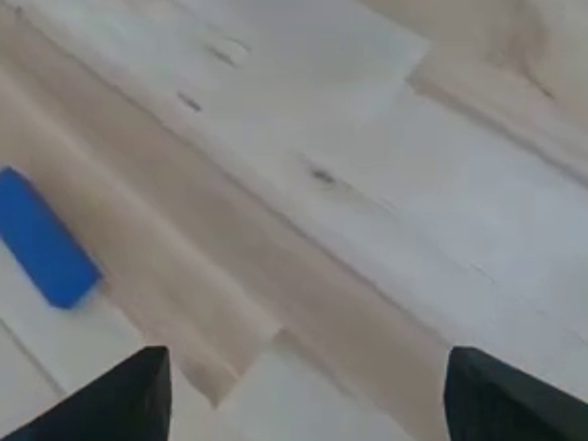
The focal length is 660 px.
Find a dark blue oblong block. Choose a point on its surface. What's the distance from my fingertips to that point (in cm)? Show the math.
Where the fingertips would meet: at (315, 381), depth ≈ 10.9 cm
Dark blue oblong block: at (61, 270), depth ≈ 29.8 cm
Forward = object depth - fingertip depth = 29.8 - 10.9 = 18.9 cm
Right of the fingertips ≈ -9.7 cm
Down from the fingertips ≈ -1.8 cm
Total distance = sqrt(forward^2 + right^2 + down^2) = sqrt(18.9^2 + (-9.7)^2 + (-1.8)^2) = 21.3 cm
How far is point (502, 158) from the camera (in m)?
0.26
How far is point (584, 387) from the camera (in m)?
0.23
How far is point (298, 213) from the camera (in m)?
0.28
